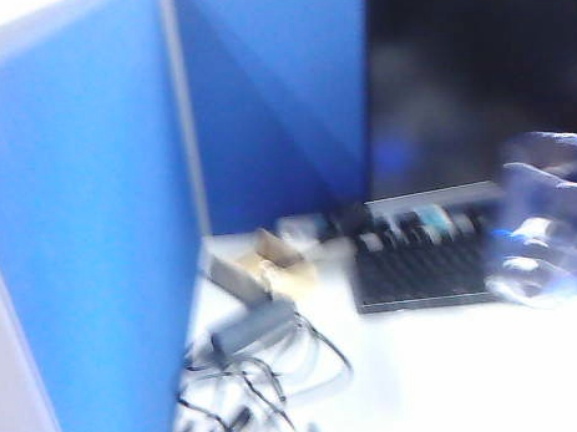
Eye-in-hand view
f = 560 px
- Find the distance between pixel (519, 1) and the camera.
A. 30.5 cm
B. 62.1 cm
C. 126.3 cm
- B.
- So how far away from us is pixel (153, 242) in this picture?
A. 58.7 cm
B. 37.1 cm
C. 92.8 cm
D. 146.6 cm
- A.
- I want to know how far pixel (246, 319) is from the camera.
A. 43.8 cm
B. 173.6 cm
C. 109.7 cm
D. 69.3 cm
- D.
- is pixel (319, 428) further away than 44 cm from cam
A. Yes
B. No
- A.
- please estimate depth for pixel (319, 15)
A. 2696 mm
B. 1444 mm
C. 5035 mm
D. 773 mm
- D.
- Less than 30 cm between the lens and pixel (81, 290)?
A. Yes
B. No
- B.
